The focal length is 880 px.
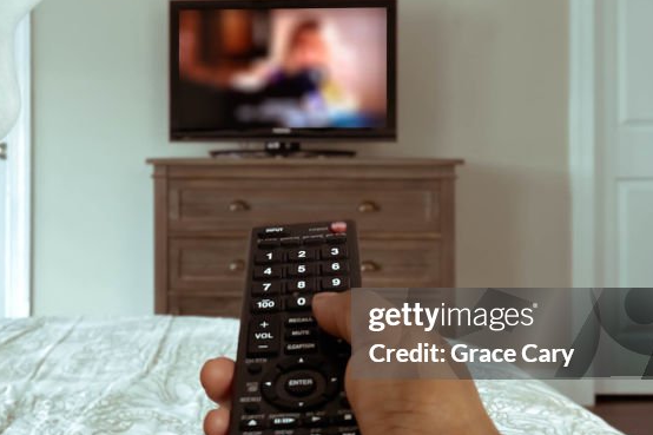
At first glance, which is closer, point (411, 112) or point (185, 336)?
point (185, 336)

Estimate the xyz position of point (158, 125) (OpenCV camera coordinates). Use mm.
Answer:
(-606, -332, 3119)

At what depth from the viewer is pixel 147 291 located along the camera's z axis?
3144mm

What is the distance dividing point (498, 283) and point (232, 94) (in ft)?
3.89

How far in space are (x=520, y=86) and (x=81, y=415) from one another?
2592 mm

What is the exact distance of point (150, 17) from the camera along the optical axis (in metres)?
3.09

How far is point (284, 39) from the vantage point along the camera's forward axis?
298cm

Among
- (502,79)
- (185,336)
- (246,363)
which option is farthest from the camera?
(502,79)

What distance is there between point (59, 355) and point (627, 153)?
2579mm

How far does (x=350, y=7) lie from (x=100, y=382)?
215cm

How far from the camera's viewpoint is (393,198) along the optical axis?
2745mm

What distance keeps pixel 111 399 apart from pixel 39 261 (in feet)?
7.50

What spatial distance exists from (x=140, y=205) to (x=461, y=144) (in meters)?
1.17

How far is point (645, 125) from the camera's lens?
328 centimetres

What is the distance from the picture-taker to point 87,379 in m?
1.07

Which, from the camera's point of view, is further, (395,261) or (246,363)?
(395,261)

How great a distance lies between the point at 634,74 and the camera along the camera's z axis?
10.7 feet

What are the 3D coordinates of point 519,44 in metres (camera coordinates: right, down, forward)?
(0.68, -0.62, 3.21)

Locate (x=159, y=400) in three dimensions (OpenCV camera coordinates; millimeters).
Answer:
(-190, 209, 992)

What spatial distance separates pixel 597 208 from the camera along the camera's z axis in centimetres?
326

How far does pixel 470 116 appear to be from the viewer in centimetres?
320

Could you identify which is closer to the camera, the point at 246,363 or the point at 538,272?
the point at 246,363

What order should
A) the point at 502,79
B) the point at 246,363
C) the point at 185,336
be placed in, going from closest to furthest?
the point at 246,363 < the point at 185,336 < the point at 502,79
